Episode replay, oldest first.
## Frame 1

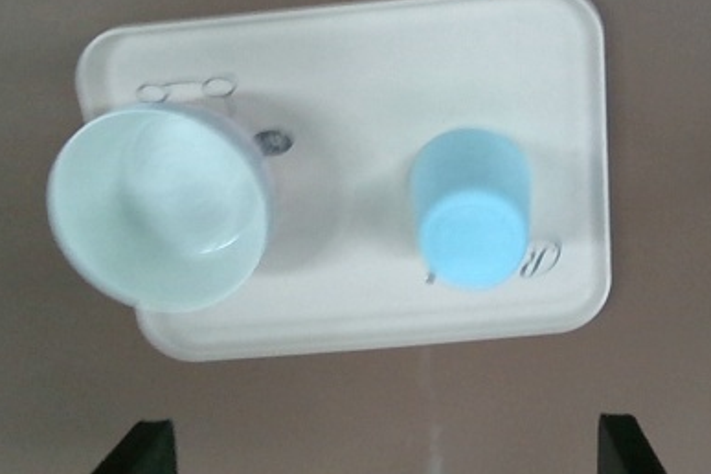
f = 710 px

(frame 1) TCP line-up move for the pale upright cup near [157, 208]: left 15.9 centimetres and up 1.0 centimetres
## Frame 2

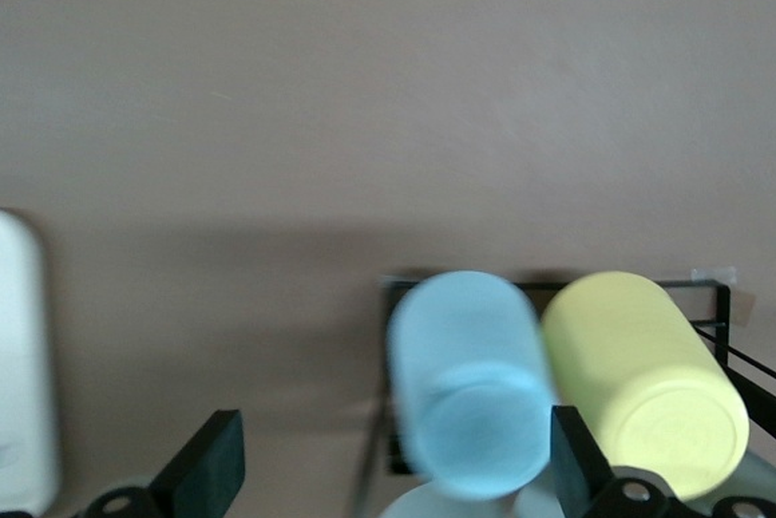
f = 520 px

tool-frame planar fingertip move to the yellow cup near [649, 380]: right 8.6 centimetres and up 0.5 centimetres
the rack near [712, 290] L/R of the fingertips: right
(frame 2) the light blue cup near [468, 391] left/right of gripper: right
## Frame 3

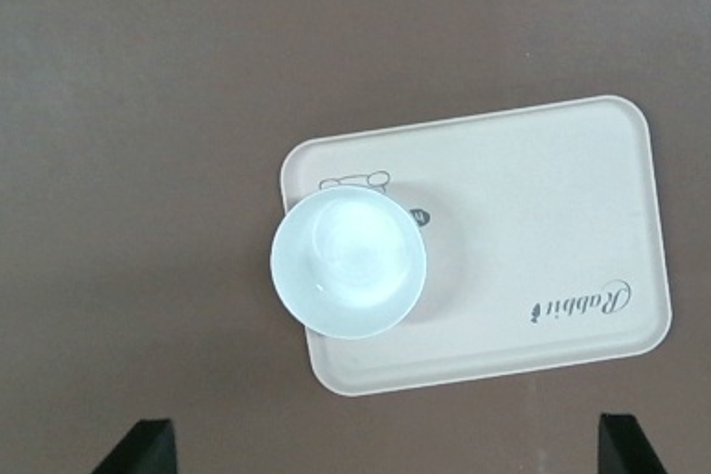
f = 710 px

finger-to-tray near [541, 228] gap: 44.4 centimetres
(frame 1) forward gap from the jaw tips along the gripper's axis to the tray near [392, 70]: 26.3 centimetres
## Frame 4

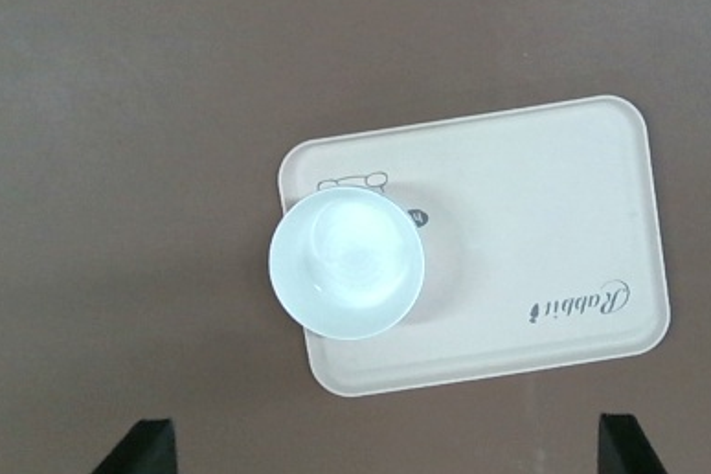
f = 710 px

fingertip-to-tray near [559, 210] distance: 44.6 centimetres
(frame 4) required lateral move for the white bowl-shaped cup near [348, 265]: left
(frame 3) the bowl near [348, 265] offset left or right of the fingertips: left 6.2 centimetres
